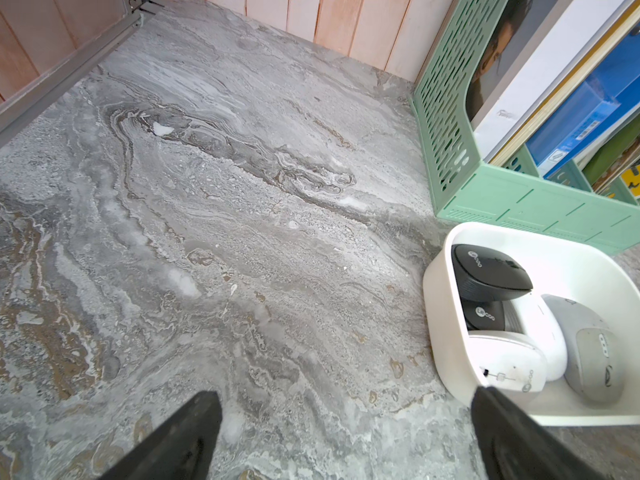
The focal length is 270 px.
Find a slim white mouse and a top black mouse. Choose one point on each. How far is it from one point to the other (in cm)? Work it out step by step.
Slim white mouse: at (594, 349), depth ≈ 26.7 cm
Top black mouse: at (493, 279), depth ≈ 24.9 cm
Gap across the image ≈ 12.9 cm
Depth gap = 26.7 − 24.9 = 1.8 cm
Distance = √(gap across the image² + depth gap²) = √(12.9² + 1.8²) = 13.0 cm
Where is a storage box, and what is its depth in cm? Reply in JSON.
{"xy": [570, 269], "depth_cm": 32.0}
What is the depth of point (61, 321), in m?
0.191
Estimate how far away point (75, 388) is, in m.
0.176
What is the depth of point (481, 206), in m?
0.333
